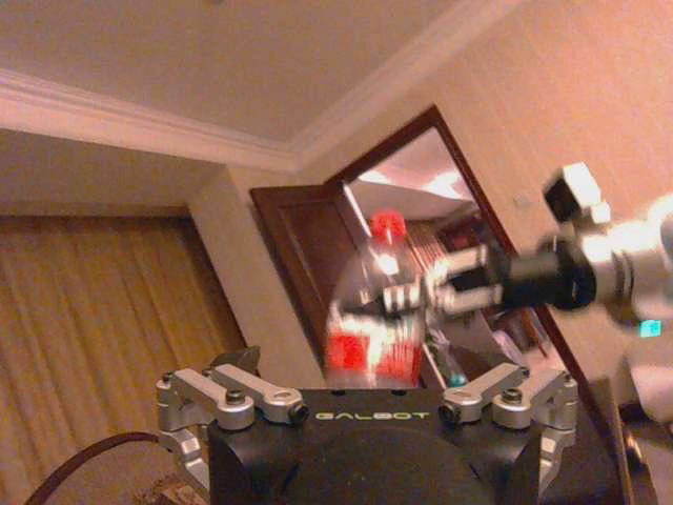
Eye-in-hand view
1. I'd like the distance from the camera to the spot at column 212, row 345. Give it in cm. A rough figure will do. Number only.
278
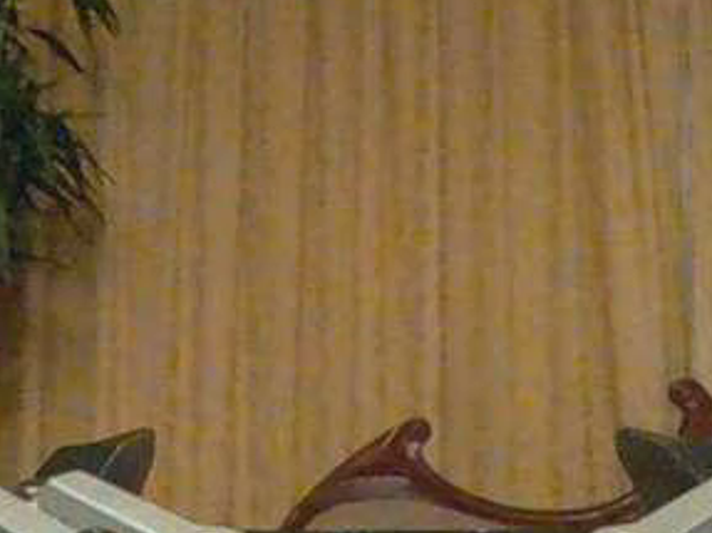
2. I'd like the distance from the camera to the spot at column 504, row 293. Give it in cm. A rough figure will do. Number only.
256
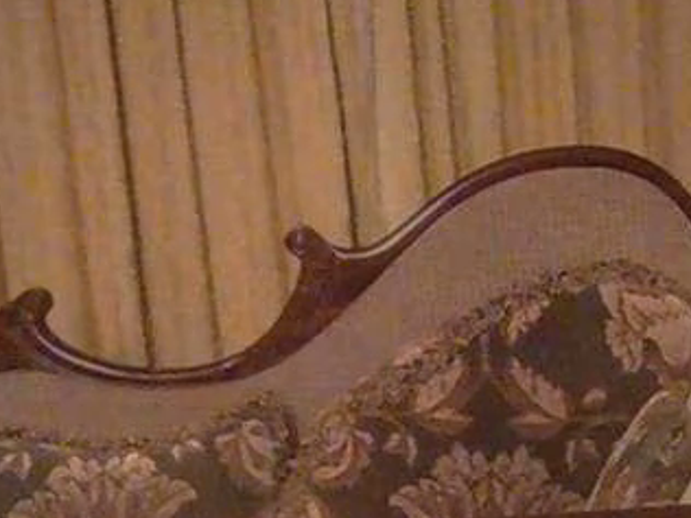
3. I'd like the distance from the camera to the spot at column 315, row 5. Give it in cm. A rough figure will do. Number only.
217
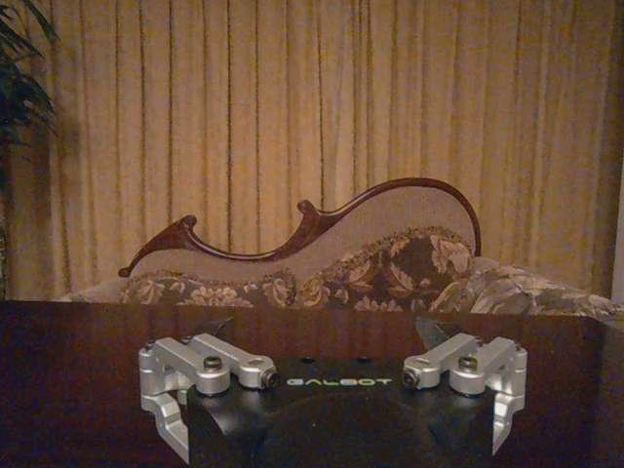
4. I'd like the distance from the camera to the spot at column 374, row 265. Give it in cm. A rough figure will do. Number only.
151
